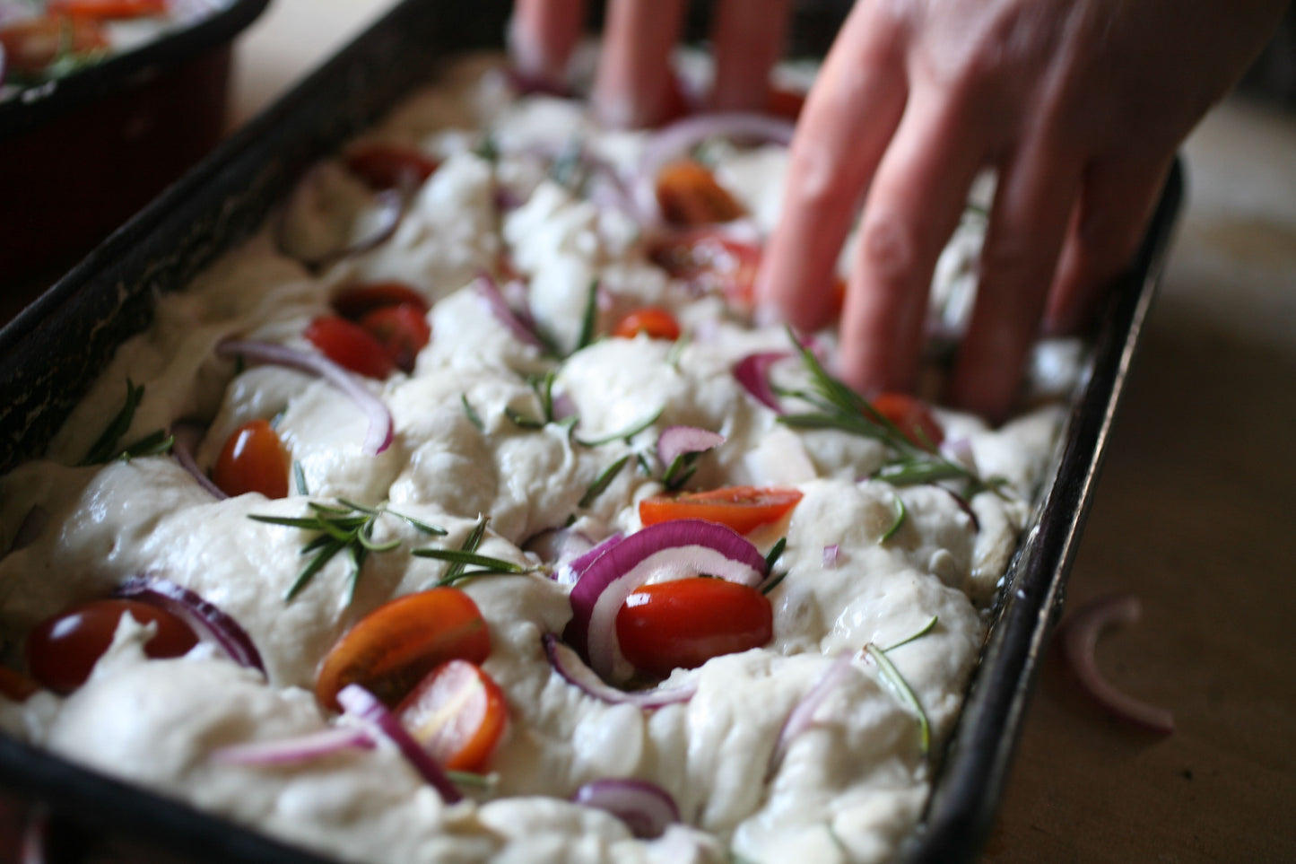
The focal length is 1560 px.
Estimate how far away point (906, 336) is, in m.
0.33
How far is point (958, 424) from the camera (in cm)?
32.8
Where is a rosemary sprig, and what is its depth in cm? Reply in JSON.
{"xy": [876, 428], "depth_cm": 30.4}
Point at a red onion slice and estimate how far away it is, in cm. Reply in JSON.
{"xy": [649, 563], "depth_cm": 26.5}
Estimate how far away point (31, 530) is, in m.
0.26
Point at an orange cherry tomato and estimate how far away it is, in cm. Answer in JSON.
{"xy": [404, 645], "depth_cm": 24.4}
